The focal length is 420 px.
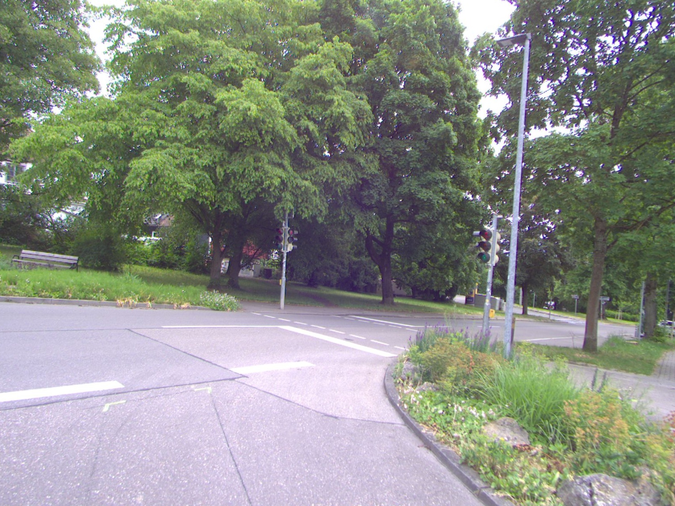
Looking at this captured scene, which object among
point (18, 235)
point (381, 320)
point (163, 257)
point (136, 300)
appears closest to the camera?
point (136, 300)

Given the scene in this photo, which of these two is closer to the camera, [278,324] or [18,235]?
[278,324]

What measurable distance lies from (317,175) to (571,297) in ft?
193

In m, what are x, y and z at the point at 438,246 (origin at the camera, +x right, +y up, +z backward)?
(6.05, 0.39, -25.10)

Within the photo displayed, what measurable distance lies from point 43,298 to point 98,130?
6.24m

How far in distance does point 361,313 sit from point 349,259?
945 inches

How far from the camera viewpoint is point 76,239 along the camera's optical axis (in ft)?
89.1

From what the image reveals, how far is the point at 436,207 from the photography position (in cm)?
1919

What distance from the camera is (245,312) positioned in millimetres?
13408

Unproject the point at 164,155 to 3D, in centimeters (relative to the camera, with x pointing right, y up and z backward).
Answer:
(-543, 293, -1295)

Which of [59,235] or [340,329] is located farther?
[59,235]

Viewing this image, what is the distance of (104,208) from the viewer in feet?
53.5

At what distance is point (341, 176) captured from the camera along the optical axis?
17.3 meters

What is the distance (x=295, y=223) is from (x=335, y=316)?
465 centimetres

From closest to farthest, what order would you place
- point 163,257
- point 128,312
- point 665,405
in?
point 665,405, point 128,312, point 163,257

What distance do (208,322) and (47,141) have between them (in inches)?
309

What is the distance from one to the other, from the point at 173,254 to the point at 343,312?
64.4 ft

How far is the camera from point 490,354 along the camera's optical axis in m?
6.66

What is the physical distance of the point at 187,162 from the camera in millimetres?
13973

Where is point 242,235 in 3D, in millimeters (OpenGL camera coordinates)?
(-4735, 834, -20581)

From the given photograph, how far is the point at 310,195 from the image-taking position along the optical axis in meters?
16.0

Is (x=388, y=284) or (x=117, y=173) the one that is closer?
(x=117, y=173)

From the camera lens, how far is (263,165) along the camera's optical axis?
1426 centimetres
